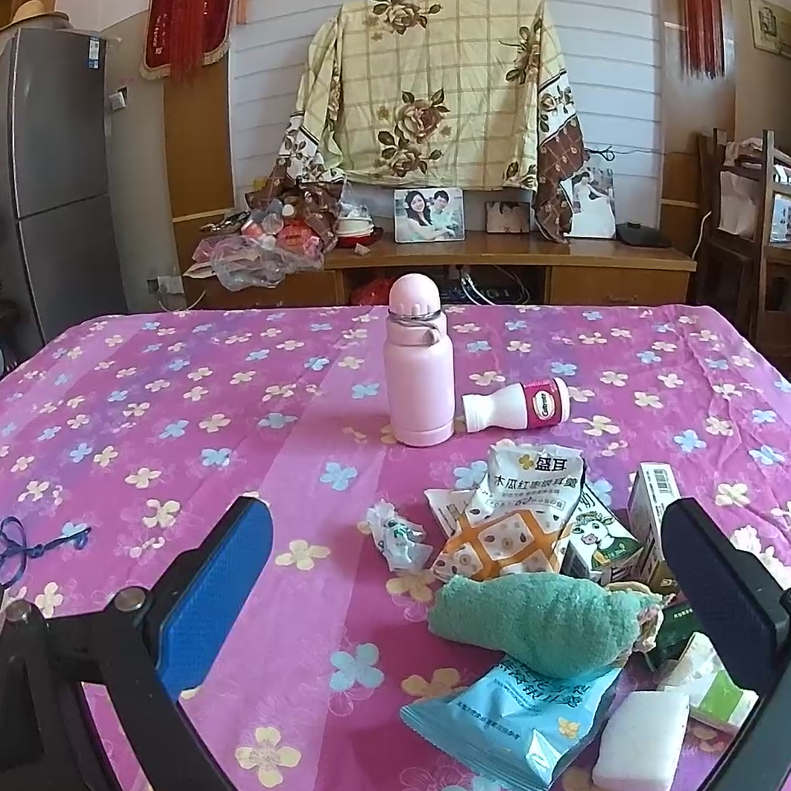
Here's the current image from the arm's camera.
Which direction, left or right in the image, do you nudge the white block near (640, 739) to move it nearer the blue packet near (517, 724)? Left
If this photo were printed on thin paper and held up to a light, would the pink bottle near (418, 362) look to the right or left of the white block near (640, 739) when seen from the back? Right
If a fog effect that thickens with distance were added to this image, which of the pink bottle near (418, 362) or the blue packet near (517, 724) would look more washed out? The pink bottle
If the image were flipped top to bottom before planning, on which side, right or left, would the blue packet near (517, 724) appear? Right
